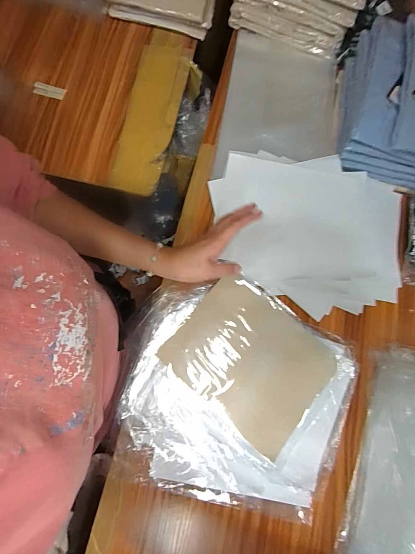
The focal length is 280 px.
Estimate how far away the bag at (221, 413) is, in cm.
45.7
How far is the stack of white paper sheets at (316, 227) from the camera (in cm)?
51.5
